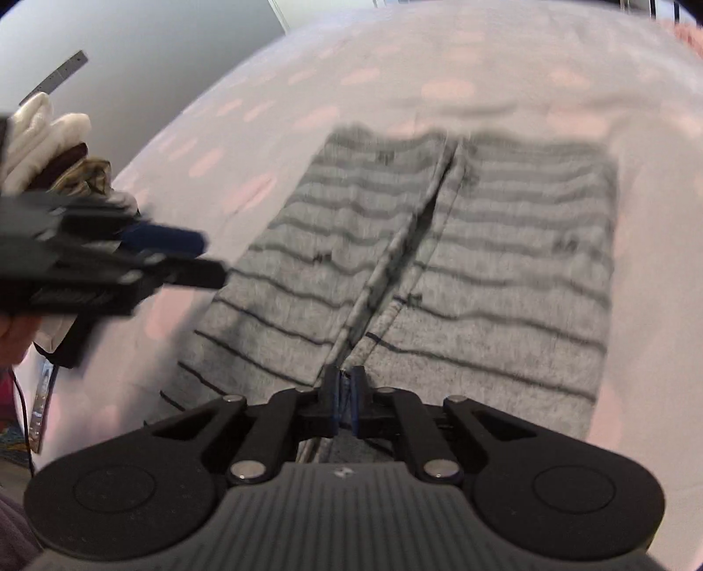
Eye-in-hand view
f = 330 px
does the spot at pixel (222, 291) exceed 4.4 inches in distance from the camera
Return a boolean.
True
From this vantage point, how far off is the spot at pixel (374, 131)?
0.328 meters.
